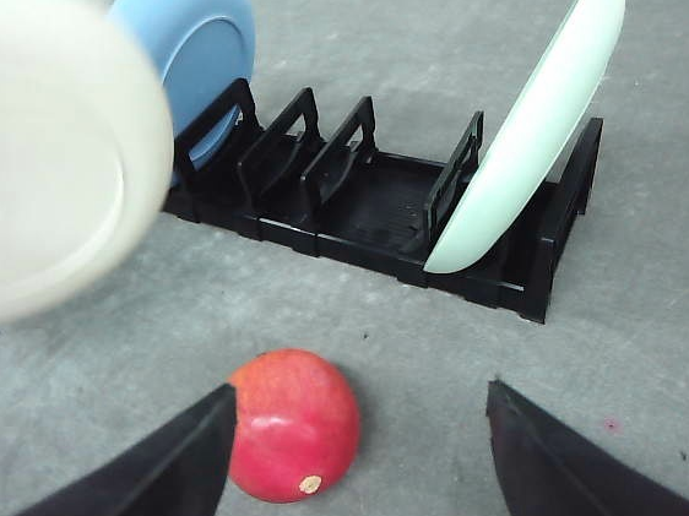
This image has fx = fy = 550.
- how far away is the pomegranate at pixel (291, 425) from the camera in this shot
Reply in plain English.
- Seen from the camera, the pomegranate at pixel (291, 425) lies at a depth of 273 millimetres.
- Report the depth value at the blue plate at pixel (209, 48). Reply in plain English.
- From the viewpoint of this photo, the blue plate at pixel (209, 48) is 424 millimetres away.
- How far is the pomegranate at pixel (291, 425) from the spot at (412, 300)? Reply in plain English.
- distance from the pomegranate at pixel (291, 425) to the spot at (412, 300) is roughly 150 millimetres
